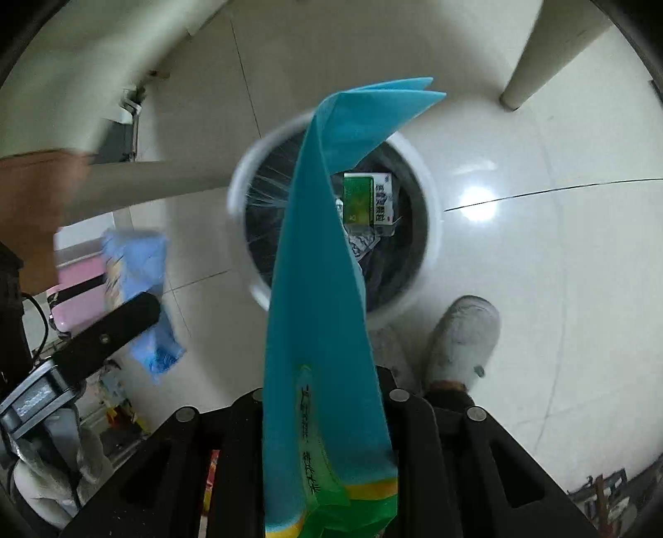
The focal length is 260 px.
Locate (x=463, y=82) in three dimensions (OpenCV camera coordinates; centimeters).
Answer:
(24.8, -36.1, 31.0)

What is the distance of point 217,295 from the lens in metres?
0.70

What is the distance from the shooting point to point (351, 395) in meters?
0.07

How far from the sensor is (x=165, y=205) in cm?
68.5

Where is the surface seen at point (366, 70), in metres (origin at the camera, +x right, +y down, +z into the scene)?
(0.071, -0.394, 0.353)

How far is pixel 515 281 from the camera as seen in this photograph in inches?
15.38

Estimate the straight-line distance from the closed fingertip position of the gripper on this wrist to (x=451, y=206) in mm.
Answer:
390

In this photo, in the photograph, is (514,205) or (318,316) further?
(514,205)

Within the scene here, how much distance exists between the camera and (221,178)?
0.45m

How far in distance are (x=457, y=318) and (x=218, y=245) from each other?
596 millimetres

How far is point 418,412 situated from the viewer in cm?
6.7

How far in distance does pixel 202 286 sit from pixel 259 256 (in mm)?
484

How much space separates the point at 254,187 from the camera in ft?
0.99

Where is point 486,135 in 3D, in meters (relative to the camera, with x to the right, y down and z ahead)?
(0.281, -0.258, 0.333)

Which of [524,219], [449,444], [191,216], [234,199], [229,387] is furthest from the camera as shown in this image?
[229,387]

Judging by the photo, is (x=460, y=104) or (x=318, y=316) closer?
(x=318, y=316)

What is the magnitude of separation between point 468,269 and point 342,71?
450 millimetres

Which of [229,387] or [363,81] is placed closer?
[363,81]

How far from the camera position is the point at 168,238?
0.72 m

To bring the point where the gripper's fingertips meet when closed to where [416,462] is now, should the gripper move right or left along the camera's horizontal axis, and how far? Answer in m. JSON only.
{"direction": "right", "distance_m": 0.021}

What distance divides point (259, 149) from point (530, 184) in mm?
450

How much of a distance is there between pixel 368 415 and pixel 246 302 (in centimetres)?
63.1

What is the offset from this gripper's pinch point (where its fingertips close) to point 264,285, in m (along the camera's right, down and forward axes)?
(-0.080, -0.030, 0.183)

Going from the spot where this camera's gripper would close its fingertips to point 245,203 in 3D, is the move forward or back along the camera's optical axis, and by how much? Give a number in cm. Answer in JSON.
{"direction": "forward", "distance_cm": 17.4}

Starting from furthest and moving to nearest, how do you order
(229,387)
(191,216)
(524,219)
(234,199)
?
(229,387)
(191,216)
(524,219)
(234,199)

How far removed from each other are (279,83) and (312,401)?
58.1 cm

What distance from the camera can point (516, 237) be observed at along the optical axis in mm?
367
